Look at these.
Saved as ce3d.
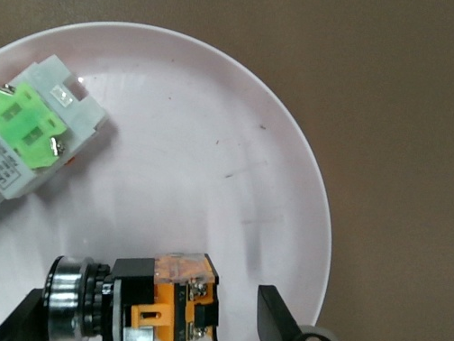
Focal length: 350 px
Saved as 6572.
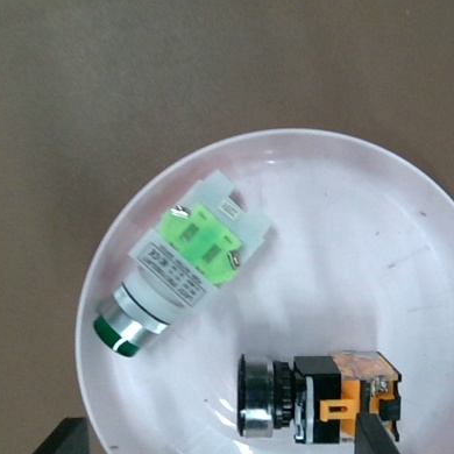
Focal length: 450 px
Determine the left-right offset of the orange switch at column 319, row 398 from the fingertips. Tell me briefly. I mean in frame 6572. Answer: Should be 0.037 meters to the right.
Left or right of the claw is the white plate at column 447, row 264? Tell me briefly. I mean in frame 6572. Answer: Right, as far as I can tell.
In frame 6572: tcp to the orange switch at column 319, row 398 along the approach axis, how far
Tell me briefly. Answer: 0.016 meters ahead.
